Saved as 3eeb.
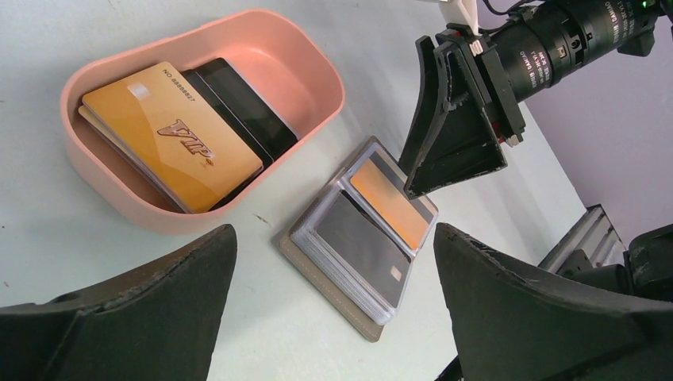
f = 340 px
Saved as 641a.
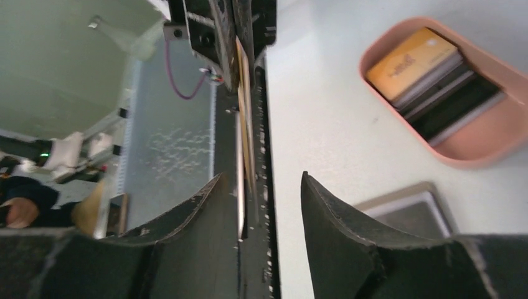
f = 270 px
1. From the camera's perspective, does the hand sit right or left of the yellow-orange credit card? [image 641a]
left
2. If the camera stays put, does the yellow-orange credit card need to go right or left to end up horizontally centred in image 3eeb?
right
